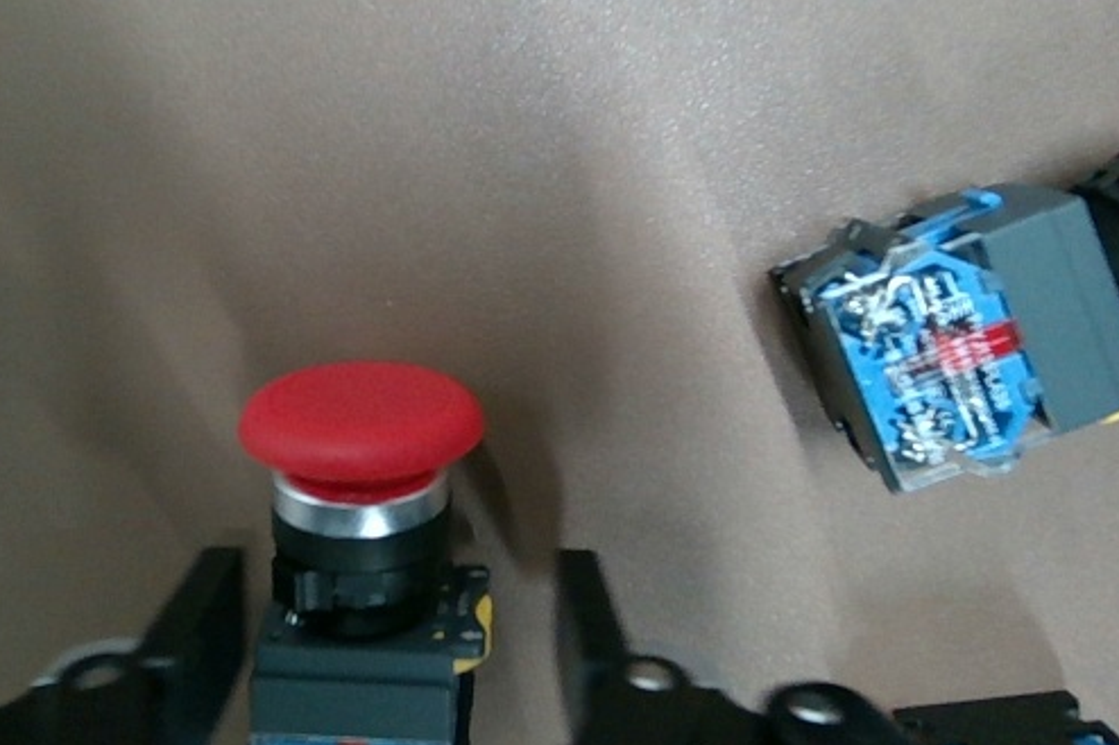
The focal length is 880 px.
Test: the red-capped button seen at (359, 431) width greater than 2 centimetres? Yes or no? yes
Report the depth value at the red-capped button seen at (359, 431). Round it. 13 centimetres
